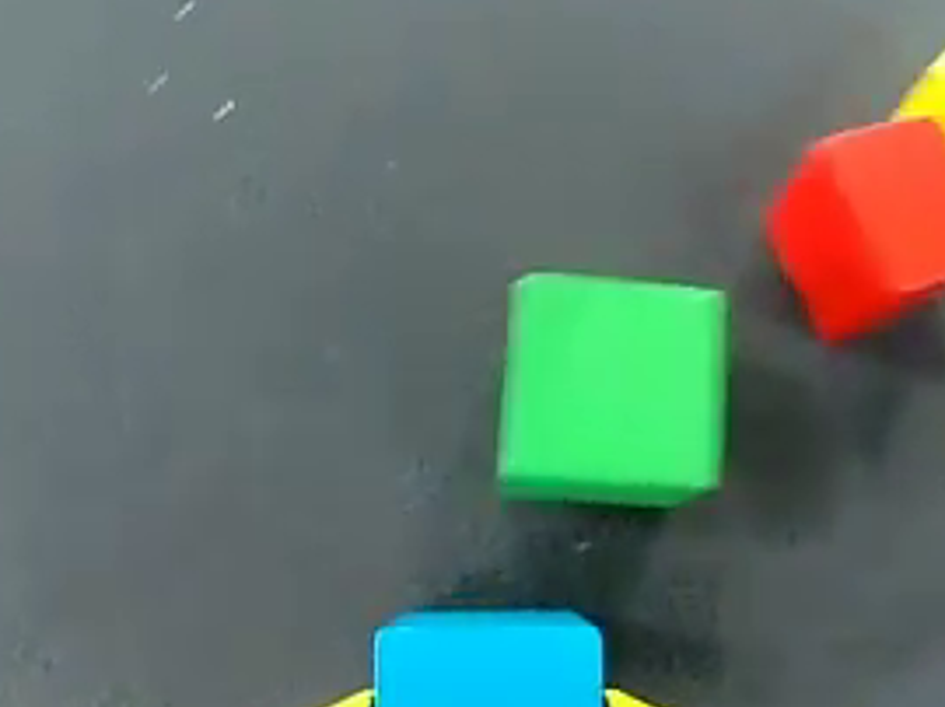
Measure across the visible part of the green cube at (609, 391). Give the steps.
True size ≈ 3.0 cm
Edge pixels: (505, 384), (725, 400)
Size in the image = √((725 - 505)² + (400 - 384)²) = 221 px
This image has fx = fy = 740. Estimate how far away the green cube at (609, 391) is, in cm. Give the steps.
Depth = focal length × true size / size in the image = 740 × 3.0 / 221 = 10.0 cm
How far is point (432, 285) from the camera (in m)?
0.134
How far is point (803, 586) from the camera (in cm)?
12.4
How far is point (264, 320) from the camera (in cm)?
13.3
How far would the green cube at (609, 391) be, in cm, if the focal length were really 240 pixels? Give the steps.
Depth = focal length × true size / size in the image = 240 × 3.0 / 221 = 3.3 cm
